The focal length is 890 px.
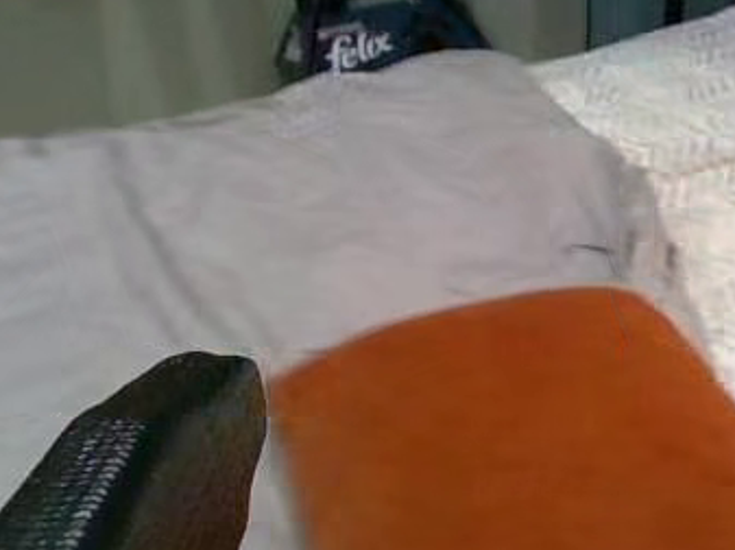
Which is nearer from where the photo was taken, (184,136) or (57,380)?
(57,380)

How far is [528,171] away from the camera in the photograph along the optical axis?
760 mm

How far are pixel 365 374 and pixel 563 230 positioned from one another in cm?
29.6

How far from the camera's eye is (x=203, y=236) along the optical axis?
75.9cm

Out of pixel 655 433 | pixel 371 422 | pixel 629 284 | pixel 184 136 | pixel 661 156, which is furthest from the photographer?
pixel 184 136

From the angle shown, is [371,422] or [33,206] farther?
[33,206]

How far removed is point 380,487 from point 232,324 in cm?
30.2

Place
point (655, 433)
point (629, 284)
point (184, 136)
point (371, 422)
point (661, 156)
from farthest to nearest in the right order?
point (184, 136), point (661, 156), point (629, 284), point (371, 422), point (655, 433)

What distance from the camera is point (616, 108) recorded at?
0.890 meters

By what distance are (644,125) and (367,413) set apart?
0.562 metres

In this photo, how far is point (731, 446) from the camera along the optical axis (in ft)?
1.144

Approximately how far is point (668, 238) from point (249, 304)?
315 mm

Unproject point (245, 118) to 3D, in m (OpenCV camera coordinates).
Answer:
(-0.126, -0.163, 0.949)

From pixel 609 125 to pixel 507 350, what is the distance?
51.1 centimetres

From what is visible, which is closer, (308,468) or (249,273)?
(308,468)

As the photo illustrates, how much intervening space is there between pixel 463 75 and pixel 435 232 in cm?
29.0

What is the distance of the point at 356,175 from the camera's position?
0.810 meters

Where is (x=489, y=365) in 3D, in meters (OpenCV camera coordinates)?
(0.057, 0.043, 0.410)

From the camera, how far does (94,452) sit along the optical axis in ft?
0.251

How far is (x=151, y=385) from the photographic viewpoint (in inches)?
3.62

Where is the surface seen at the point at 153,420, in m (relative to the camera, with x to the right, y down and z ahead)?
(-0.019, 0.013, 0.082)

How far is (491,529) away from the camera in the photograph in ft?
1.046

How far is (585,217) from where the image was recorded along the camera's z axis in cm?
68.4
